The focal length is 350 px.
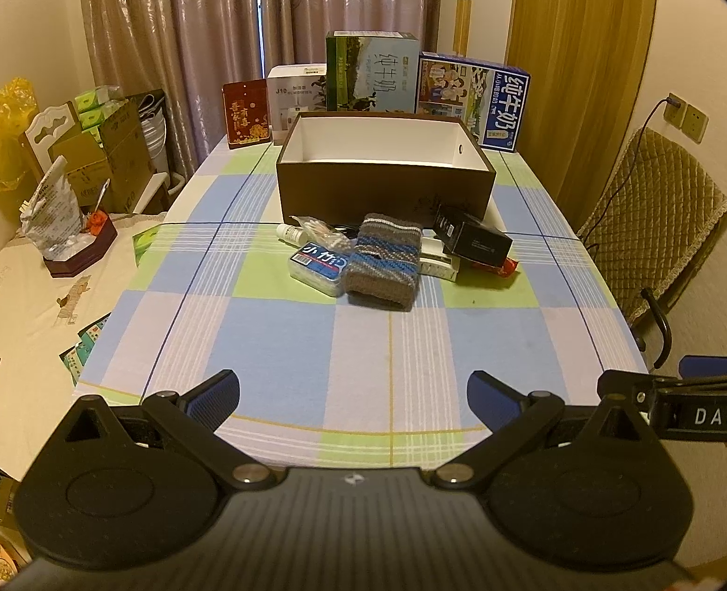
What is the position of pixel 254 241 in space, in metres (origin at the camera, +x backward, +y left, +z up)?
(-0.541, 0.176, 0.088)

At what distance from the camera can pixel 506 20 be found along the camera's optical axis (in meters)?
0.643

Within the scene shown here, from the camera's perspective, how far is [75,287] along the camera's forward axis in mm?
801

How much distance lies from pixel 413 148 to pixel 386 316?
439mm

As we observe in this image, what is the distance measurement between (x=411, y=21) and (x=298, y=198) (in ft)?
4.418

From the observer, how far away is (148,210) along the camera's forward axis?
48.92 inches

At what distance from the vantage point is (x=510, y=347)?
413mm

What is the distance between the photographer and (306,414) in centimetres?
34.9

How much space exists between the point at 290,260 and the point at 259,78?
1.405 m

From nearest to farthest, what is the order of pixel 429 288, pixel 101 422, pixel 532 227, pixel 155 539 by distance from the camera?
pixel 155 539
pixel 101 422
pixel 429 288
pixel 532 227

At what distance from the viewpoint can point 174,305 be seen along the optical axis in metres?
0.439

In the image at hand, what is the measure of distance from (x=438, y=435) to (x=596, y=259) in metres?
0.957

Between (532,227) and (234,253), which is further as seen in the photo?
(532,227)

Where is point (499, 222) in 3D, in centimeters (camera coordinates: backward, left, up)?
(-59.9, -25.1, 13.3)

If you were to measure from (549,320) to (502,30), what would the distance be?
78.9 cm

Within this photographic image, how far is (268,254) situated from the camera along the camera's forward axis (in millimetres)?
519

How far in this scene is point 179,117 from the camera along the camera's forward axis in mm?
1428

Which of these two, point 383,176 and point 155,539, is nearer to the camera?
point 155,539

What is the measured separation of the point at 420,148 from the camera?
70.4cm

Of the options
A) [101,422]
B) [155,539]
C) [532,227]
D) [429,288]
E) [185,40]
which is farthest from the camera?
[185,40]

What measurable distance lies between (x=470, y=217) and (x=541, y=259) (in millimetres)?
166

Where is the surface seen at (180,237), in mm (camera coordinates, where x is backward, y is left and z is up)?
(-543, 319, 100)

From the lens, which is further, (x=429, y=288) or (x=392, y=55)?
(x=392, y=55)
